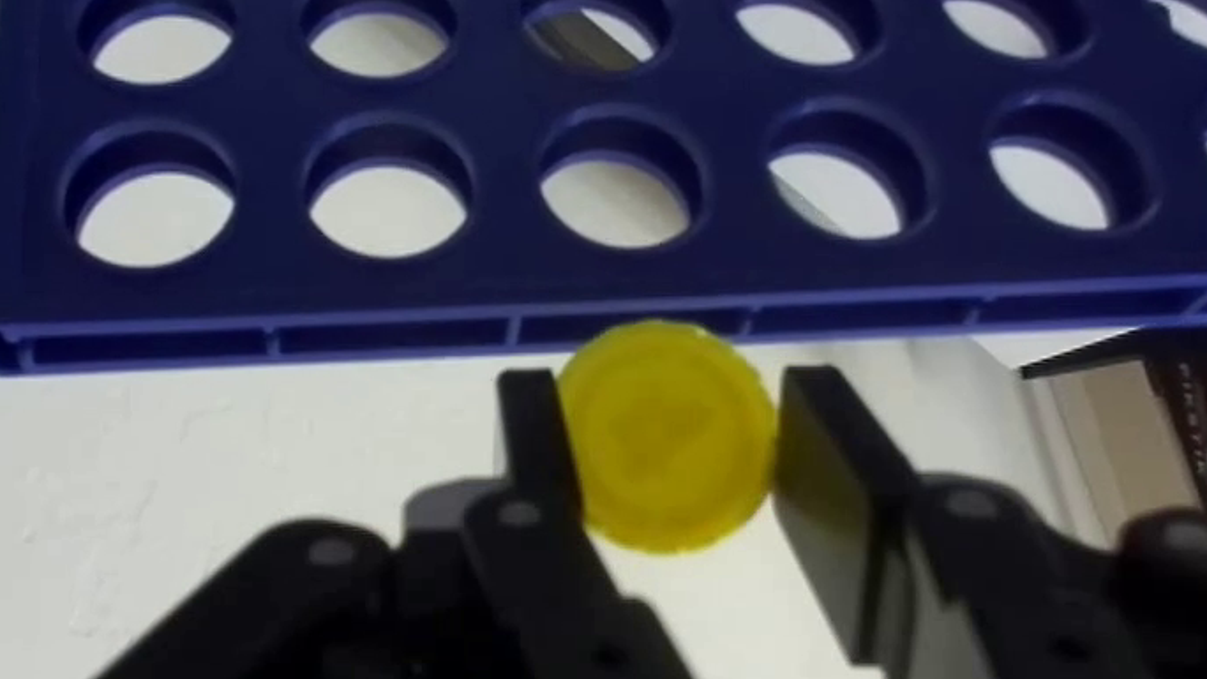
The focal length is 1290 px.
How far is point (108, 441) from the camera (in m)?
0.318
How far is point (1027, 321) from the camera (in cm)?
18.6
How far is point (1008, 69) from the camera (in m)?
0.196
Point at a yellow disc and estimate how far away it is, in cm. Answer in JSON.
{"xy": [667, 447], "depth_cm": 16.0}
